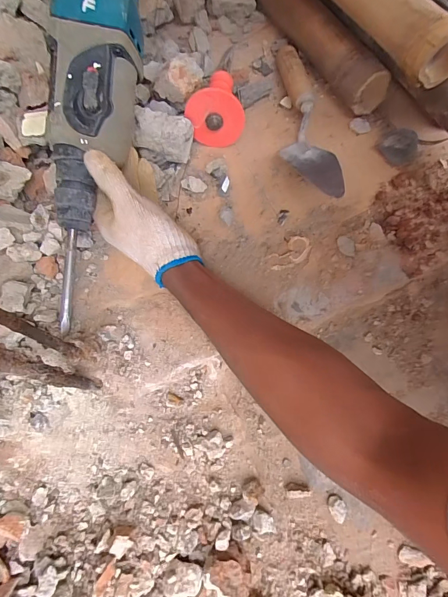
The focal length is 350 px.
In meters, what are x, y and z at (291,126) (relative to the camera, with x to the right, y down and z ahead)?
(0.095, -0.242, 0.497)

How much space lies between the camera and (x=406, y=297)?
0.477 metres

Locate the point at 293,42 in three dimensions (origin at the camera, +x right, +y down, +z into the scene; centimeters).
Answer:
(10.4, -38.4, 52.9)

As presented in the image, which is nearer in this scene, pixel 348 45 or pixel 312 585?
pixel 312 585

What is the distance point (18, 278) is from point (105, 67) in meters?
0.245

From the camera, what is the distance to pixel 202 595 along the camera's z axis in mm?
354

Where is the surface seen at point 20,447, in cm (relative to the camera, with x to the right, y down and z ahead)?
(-20.9, 15.3, 36.3)

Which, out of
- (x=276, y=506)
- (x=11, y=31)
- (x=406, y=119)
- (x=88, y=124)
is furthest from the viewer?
(x=406, y=119)

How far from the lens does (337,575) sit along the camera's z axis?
37.8 centimetres

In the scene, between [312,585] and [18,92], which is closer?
[312,585]

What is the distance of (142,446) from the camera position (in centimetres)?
40.0

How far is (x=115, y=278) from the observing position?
1.399 ft

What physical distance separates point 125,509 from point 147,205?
1.061 feet

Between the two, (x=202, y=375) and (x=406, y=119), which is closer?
(x=202, y=375)

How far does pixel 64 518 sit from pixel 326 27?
2.234ft

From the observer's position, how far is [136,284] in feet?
1.391

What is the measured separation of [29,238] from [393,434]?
407 millimetres

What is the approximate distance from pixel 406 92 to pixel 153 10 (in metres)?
0.386

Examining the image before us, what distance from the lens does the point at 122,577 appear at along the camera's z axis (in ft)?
1.102

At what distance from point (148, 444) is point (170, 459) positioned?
0.097 feet

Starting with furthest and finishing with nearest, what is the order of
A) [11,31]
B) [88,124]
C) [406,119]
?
[406,119] → [11,31] → [88,124]

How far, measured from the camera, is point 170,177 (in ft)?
1.528

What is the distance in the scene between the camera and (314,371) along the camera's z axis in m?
0.277
